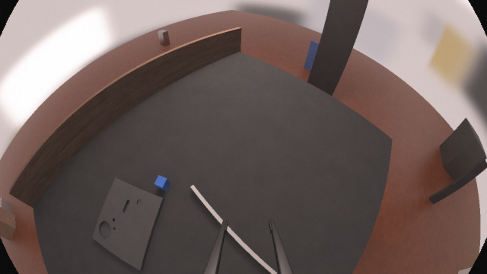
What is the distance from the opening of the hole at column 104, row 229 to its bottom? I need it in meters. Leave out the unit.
0.008
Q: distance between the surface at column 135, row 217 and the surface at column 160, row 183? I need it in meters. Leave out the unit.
0.103
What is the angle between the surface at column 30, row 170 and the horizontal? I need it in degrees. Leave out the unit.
89
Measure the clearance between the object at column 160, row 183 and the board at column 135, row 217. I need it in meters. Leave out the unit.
0.020
